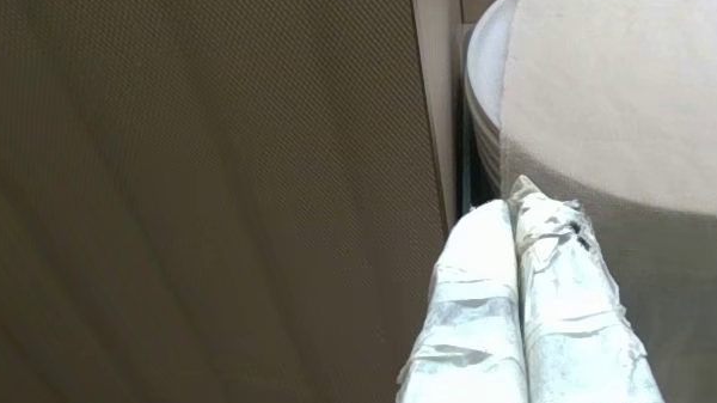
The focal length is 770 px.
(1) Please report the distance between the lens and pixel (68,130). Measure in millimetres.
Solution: 286 mm
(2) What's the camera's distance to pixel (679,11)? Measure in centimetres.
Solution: 42.0 cm
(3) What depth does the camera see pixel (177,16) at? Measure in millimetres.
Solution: 250 mm
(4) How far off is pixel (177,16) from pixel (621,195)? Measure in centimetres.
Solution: 19.6 cm
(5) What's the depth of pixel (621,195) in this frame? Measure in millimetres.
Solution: 329 mm
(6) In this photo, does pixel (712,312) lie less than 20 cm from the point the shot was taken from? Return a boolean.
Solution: false
